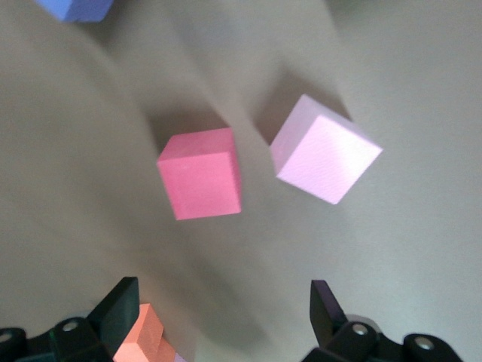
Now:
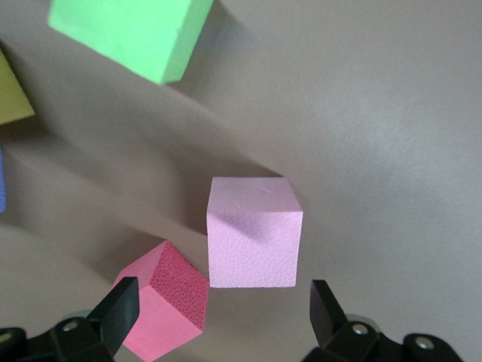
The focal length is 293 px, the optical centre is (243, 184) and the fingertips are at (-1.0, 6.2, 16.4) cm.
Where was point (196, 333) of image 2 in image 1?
[235, 210]
